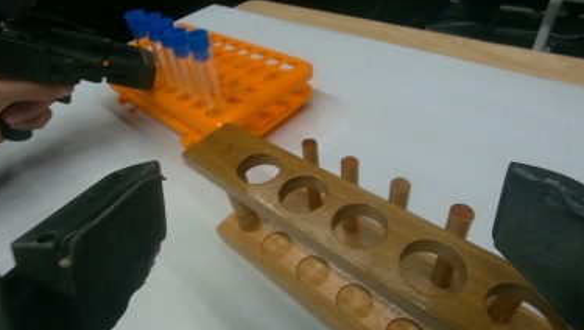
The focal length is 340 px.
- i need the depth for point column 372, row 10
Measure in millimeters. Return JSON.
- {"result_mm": 1529}
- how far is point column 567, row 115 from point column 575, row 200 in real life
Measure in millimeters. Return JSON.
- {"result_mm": 297}
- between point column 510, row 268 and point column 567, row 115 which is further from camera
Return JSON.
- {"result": "point column 567, row 115"}
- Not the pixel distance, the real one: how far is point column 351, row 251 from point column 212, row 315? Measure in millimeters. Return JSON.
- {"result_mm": 121}
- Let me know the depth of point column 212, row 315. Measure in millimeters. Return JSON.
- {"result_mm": 208}
